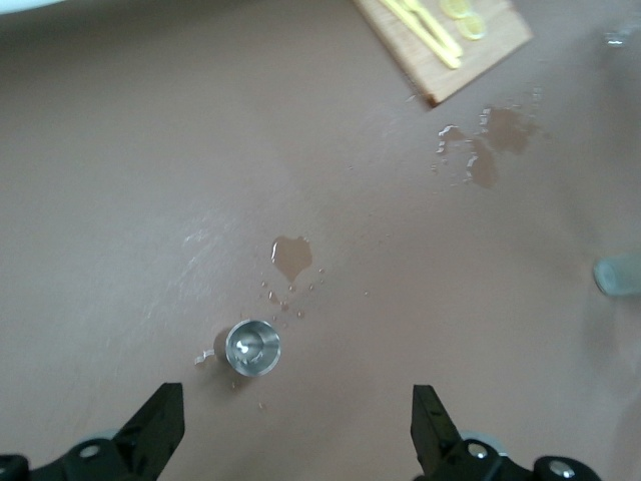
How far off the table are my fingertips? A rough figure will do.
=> around 30 centimeters
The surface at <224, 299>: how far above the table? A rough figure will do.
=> around 0 centimeters
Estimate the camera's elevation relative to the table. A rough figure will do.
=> around 46 centimeters
